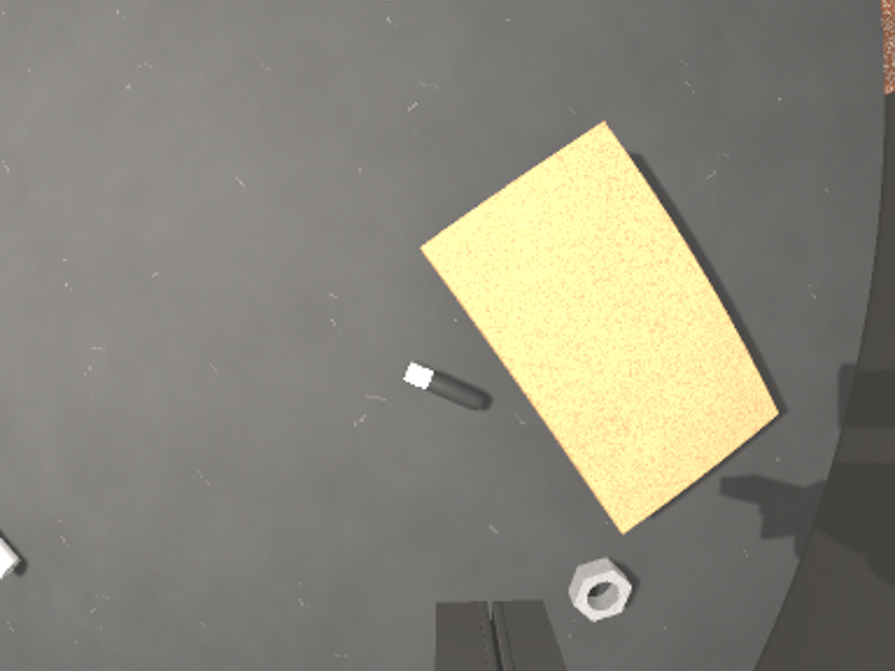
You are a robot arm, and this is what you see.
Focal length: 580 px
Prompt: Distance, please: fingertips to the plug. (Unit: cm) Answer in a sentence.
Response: From the end effector fingertips to the plug it is 25.4 centimetres.

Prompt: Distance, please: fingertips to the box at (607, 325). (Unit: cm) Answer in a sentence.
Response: From the end effector fingertips to the box it is 22.6 centimetres.

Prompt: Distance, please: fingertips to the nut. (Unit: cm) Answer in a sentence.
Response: From the end effector fingertips to the nut it is 32.7 centimetres.

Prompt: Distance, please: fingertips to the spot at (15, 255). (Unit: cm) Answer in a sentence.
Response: From the end effector fingertips to the spot at (15, 255) it is 44.1 centimetres.

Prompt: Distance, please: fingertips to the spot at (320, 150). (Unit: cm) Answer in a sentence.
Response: From the end effector fingertips to the spot at (320, 150) it is 32.2 centimetres.

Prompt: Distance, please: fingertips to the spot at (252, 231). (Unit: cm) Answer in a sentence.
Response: From the end effector fingertips to the spot at (252, 231) it is 31.6 centimetres.

